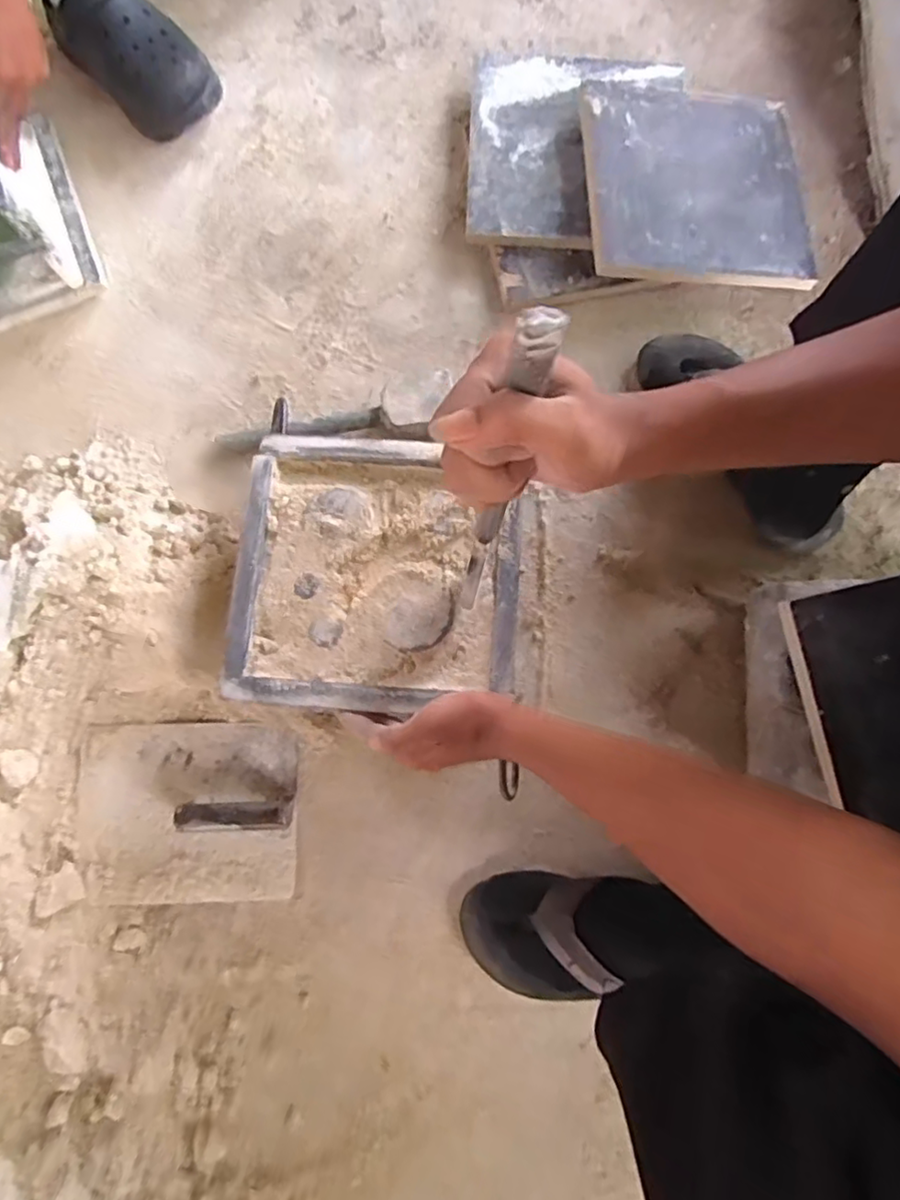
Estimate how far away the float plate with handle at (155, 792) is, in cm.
60.2
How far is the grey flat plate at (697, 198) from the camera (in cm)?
71.2
